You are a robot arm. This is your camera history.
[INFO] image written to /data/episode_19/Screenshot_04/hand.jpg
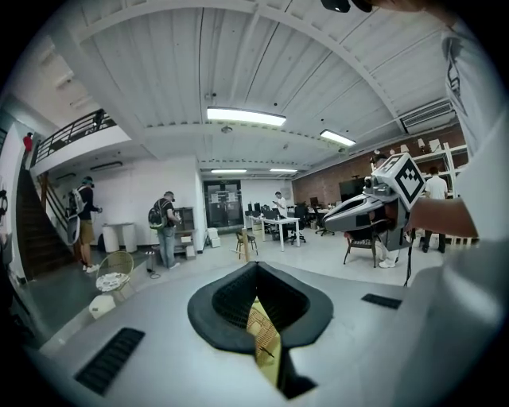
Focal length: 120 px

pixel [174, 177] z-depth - 2.90 meters
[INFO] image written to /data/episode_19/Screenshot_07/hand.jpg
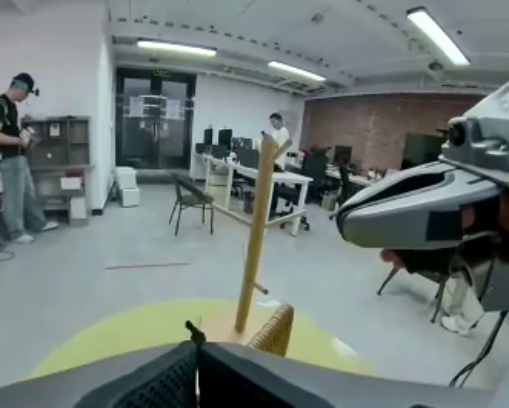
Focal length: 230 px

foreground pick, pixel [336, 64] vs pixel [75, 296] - pixel [75, 296]
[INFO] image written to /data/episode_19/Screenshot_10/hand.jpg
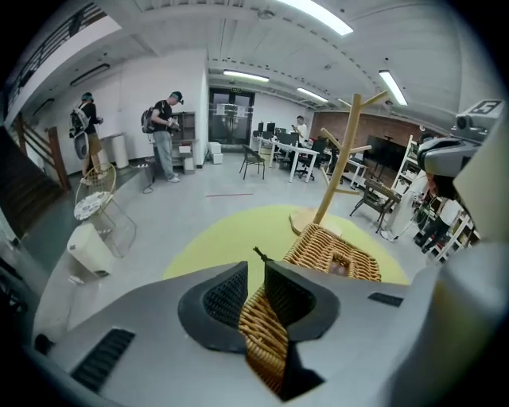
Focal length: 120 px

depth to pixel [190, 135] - 2.23 meters
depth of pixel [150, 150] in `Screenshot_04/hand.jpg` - 2.16 meters
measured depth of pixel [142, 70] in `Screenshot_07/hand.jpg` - 4.19 meters
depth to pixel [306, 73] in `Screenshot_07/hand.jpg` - 4.13 meters
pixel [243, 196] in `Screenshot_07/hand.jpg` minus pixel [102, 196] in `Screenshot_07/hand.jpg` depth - 1.79 meters
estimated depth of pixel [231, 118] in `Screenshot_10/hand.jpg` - 4.18 meters
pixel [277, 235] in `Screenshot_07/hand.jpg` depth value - 2.98 meters
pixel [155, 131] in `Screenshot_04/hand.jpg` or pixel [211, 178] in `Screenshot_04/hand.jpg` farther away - pixel [211, 178] in `Screenshot_04/hand.jpg`
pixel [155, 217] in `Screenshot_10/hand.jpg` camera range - 1.22 meters
